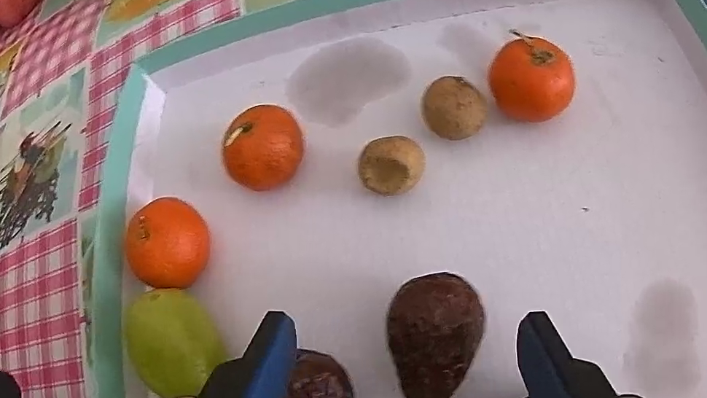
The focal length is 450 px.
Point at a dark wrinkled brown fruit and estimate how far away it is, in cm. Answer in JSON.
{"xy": [435, 324], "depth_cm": 13.2}
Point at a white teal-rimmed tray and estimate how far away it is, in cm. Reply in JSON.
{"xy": [650, 216], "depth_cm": 16.4}
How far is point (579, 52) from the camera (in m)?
0.197
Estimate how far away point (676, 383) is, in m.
0.139
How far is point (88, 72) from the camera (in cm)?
25.2
